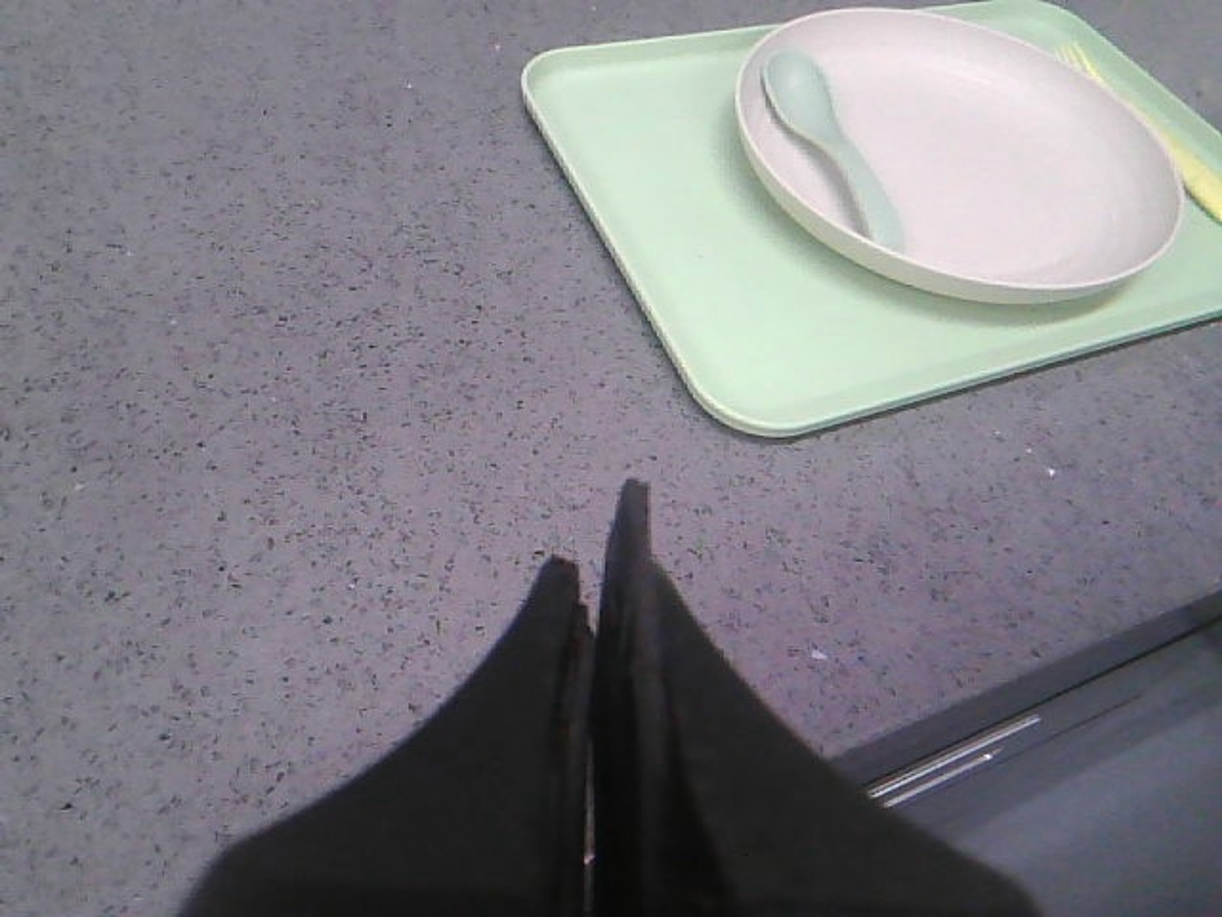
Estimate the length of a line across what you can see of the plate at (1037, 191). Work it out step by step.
Real size ≈ 22.0 cm
Opposite edges: (737, 85), (1175, 232)
Size in the image = √((1175 − 737)² + (232 − 85)²) = 462 px
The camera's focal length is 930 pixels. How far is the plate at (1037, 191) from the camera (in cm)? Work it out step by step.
Depth = focal length × real size / size in the image = 930 × 22.0 / 462 = 44.3 cm
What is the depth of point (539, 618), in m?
0.105
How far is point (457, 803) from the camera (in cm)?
6.6
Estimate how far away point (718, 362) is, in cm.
39.0
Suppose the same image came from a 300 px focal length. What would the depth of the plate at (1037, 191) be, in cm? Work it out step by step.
Depth = focal length × real size / size in the image = 300 × 22.0 / 462 = 14.3 cm
